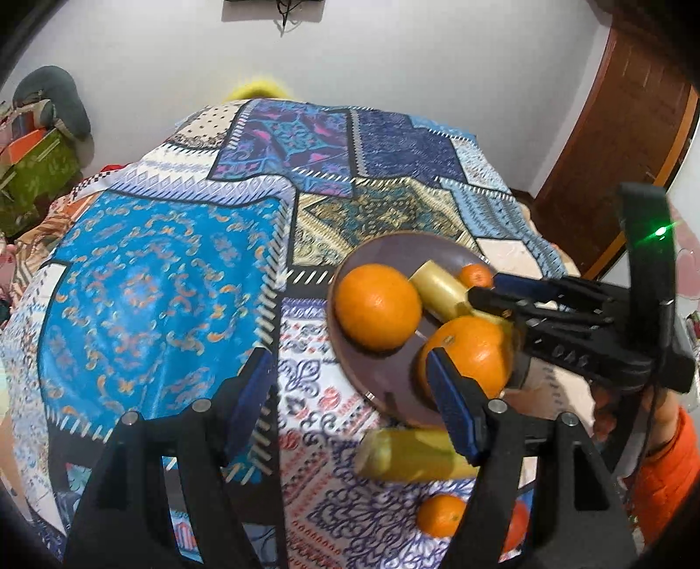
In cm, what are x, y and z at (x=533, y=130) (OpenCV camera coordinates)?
(127.7, -106.1, 134.2)

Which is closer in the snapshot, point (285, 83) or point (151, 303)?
point (151, 303)

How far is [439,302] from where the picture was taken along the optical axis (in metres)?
0.214

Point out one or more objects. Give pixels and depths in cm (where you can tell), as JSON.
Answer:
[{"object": "wooden door", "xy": [613, 152]}, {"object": "dark purple plate", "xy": [394, 249], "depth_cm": 26.0}]

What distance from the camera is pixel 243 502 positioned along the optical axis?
11.4cm

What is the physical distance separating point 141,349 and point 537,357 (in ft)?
0.833

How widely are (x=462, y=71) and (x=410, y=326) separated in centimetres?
147.6

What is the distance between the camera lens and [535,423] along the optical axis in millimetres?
62

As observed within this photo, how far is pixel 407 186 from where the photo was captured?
0.354m

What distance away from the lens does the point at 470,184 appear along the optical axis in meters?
0.426

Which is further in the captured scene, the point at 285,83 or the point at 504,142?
the point at 504,142

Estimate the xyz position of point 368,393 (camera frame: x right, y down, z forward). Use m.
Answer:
(0.011, 0.073, 0.167)

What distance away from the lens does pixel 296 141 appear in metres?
0.371

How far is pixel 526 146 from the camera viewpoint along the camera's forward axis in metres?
1.453

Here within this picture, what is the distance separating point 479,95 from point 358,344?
1587 millimetres

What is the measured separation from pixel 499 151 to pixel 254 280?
187.9 centimetres

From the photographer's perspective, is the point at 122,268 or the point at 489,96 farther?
the point at 489,96

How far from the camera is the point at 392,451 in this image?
0.422 feet
